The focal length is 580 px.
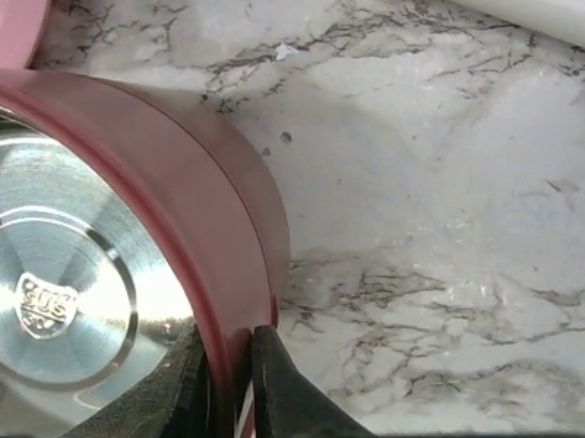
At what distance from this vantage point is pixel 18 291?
184mm

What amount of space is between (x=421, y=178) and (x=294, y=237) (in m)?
0.064

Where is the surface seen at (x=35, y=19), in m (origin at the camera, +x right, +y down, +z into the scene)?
(-0.115, -0.089, 0.256)

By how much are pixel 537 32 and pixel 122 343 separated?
0.684ft

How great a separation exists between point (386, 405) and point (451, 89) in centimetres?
15.5

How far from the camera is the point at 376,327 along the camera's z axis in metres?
0.281

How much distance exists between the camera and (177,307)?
6.96 inches

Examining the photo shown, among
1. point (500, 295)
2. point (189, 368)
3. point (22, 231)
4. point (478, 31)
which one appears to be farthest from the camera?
point (500, 295)

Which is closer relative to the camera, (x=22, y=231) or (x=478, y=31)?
(x=22, y=231)

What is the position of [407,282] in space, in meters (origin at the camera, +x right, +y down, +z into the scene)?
(0.054, 0.031, 0.275)

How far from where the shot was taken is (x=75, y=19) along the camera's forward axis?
26.6cm

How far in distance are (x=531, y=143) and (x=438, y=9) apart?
0.071 metres

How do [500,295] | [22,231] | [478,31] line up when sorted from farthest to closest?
[500,295]
[478,31]
[22,231]

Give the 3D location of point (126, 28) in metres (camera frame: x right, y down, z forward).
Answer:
(-0.076, -0.087, 0.264)

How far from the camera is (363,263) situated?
0.904 feet

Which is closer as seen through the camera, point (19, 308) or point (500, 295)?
point (19, 308)

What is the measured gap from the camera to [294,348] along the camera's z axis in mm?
287

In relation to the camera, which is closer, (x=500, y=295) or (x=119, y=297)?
(x=119, y=297)

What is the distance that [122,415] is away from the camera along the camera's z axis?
0.274 ft

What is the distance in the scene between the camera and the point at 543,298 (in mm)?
271

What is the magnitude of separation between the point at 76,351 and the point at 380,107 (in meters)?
0.164

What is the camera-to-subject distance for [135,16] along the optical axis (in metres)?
0.263

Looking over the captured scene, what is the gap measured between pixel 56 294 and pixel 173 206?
8.3 cm
